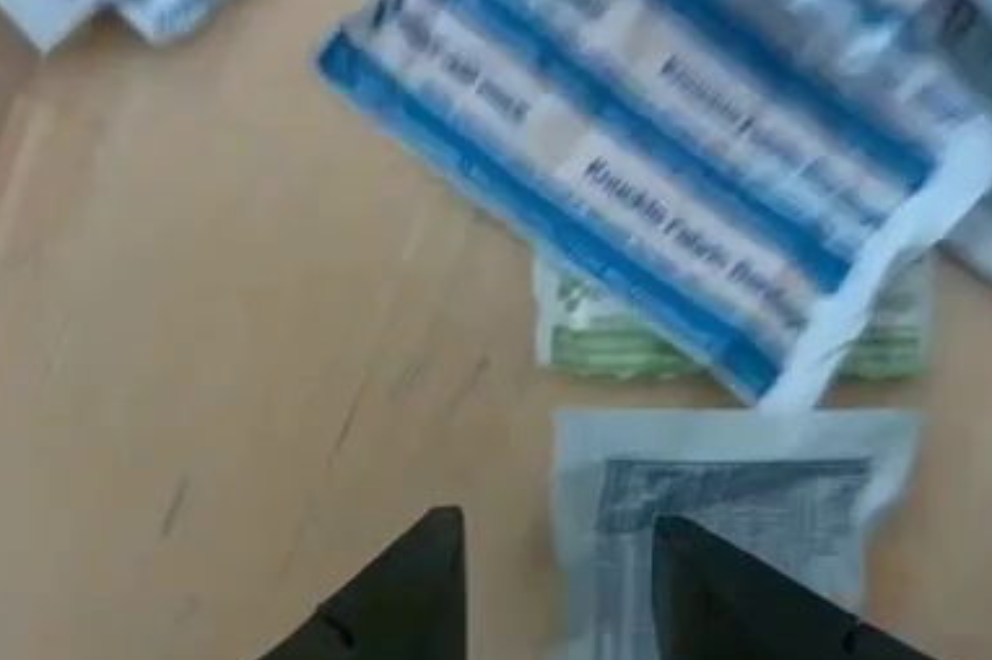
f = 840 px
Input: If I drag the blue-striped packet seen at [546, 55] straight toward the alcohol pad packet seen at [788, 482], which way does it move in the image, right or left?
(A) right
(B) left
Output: (A)
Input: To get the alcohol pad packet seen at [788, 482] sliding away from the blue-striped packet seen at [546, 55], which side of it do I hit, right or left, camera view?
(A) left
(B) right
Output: (A)
